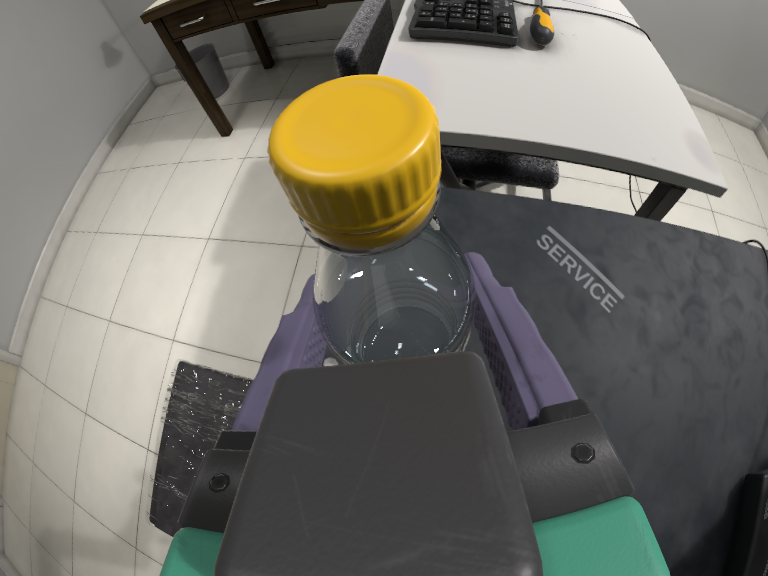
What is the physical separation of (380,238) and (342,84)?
31 mm

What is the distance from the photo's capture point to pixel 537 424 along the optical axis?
0.075 meters

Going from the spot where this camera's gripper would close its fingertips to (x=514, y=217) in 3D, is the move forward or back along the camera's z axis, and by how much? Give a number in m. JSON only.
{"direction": "forward", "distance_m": 0.142}

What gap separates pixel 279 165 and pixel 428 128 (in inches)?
0.98

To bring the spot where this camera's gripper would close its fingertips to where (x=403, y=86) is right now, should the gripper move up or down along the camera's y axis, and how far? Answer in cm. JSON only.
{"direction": "up", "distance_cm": 3.2}

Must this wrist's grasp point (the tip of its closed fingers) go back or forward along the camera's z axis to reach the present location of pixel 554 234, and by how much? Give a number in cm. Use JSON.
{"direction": "forward", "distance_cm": 13.0}

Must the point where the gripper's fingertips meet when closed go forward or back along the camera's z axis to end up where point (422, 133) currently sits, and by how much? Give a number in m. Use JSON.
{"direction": "back", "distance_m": 0.116}

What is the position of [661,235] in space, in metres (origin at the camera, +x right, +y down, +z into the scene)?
(0.283, -0.054, 0.284)

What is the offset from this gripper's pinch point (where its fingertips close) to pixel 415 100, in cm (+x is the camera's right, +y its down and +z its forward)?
(0.0, -2.8, -11.3)

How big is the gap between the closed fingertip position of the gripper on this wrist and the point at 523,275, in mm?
165

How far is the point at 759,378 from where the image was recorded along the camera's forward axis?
0.209 metres

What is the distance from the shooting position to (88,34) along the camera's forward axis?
1171 mm

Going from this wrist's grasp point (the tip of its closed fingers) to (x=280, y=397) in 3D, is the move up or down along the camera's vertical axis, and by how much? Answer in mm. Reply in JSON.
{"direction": "down", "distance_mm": 20}

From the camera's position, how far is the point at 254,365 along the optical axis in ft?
3.342

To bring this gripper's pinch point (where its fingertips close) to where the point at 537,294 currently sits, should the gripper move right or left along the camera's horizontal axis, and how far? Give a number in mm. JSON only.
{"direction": "right", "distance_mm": 123}

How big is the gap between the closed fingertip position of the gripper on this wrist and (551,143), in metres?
0.222

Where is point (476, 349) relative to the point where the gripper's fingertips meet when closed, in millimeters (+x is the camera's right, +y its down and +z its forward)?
(67, 53, 101)

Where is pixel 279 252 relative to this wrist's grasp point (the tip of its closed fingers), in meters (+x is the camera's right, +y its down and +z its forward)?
(-0.358, -0.115, 0.992)

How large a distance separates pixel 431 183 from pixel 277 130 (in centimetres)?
2.9

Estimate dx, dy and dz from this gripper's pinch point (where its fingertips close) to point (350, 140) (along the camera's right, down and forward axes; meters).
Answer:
(-0.011, -0.019, -0.115)
